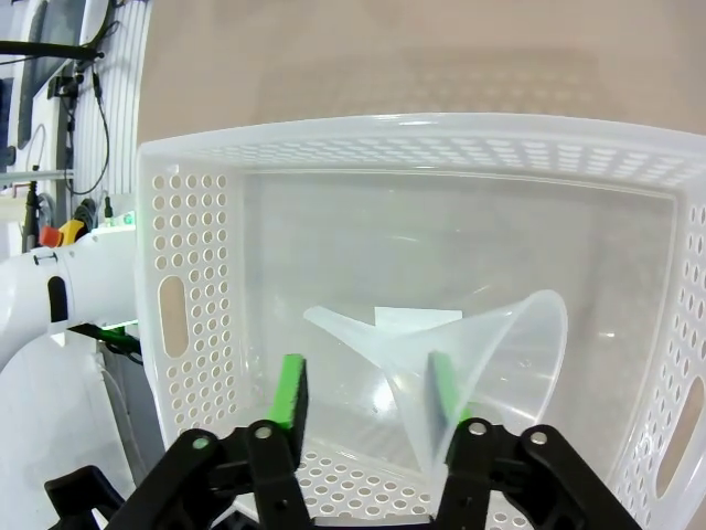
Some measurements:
Prompt: Any white perforated basket in view? (Y/N)
Response: Y

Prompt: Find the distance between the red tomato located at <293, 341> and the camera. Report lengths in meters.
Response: This photo doesn't show any red tomato.

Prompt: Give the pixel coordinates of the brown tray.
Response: The camera can't see the brown tray from here.

